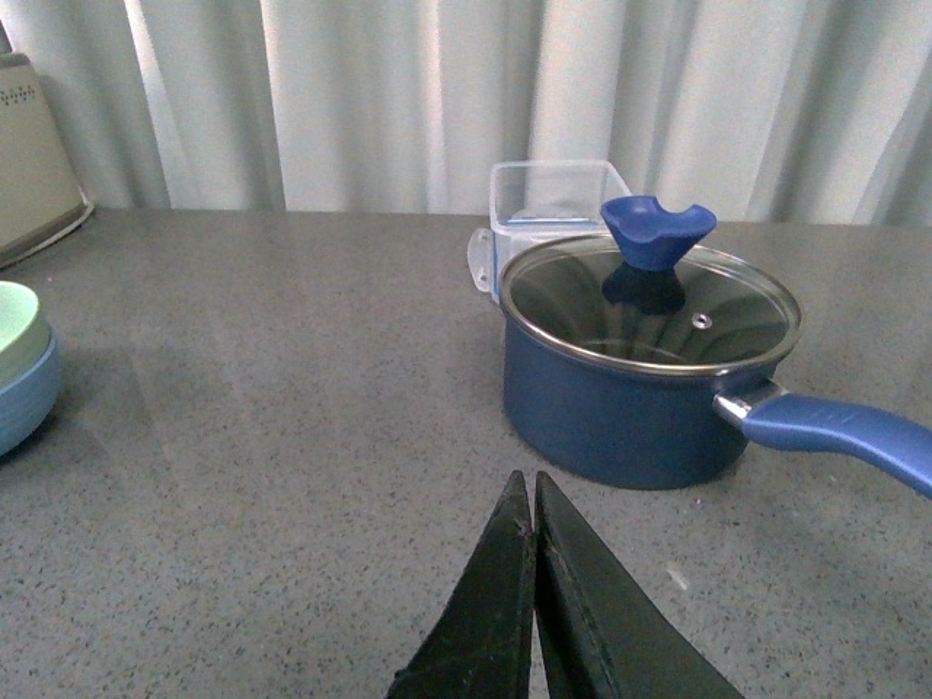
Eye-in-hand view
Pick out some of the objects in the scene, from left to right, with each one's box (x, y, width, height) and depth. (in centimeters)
- light green bowl: [0, 281, 51, 106], 33.0 cm
- blue bowl: [0, 333, 61, 123], 33.2 cm
- clear plastic container: [467, 160, 164, 143], 69.8 cm

